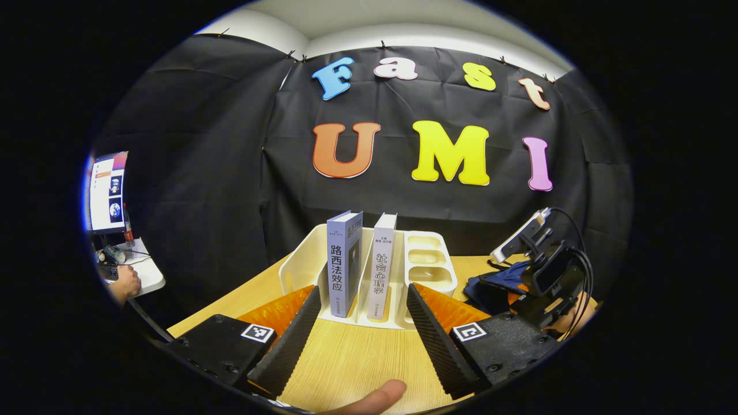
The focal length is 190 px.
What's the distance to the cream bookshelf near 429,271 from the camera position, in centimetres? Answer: 32.1cm
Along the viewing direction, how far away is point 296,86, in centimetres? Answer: 70.4cm
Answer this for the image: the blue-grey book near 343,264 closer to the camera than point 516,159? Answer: yes
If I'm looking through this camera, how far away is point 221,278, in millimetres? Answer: 566mm
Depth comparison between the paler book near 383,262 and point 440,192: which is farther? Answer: point 440,192
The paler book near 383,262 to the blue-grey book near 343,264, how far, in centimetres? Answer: 6.7cm
